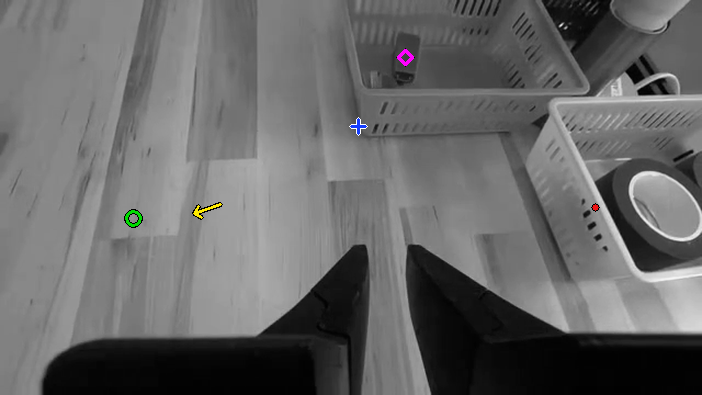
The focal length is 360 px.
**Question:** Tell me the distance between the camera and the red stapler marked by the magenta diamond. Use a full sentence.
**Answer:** The camera's distance to the red stapler marked by the magenta diamond comes out to 0.267m.

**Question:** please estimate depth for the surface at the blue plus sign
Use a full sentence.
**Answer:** Measured from the camera, the surface at the blue plus sign is 0.254m away.

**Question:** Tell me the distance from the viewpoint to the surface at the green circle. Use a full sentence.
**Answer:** The surface at the green circle appears at a camera distance of 0.200m.

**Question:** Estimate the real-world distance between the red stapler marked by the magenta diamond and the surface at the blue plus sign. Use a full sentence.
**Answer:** The 3D distance between the red stapler marked by the magenta diamond and the surface at the blue plus sign comes to 0.067m.

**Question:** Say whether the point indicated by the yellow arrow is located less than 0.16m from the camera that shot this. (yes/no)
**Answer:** No.

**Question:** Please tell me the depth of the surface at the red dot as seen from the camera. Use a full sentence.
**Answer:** The surface at the red dot appears at a camera distance of 0.187m.

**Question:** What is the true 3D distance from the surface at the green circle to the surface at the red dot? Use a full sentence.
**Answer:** Taking depth into account, the surface at the green circle and the surface at the red dot are 0.253m apart.

